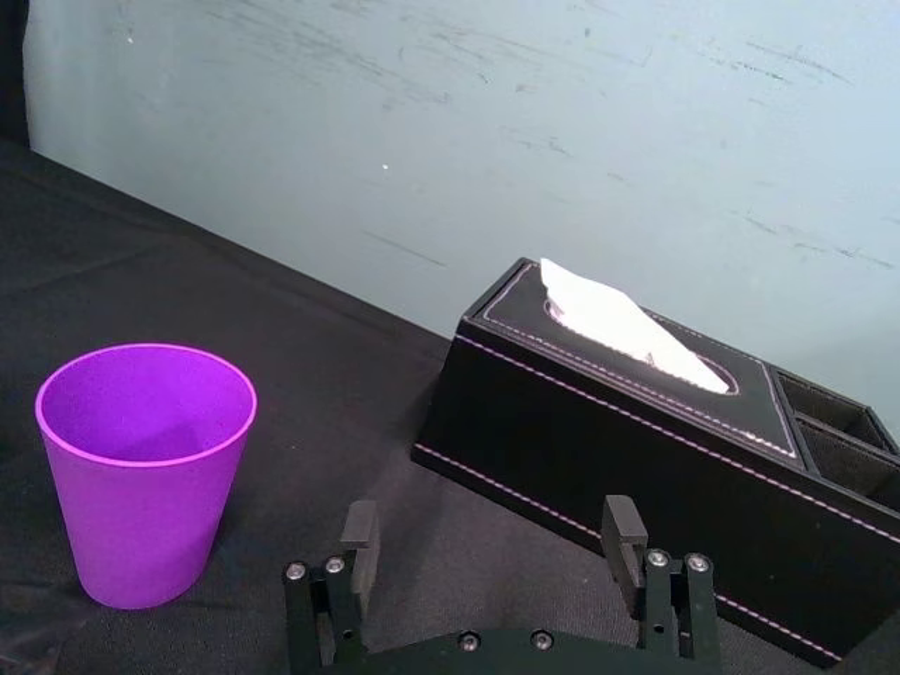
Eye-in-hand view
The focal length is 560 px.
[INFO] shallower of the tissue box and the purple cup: the purple cup
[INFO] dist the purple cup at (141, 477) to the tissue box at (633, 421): 20.1 cm
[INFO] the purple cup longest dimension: 9.4 cm
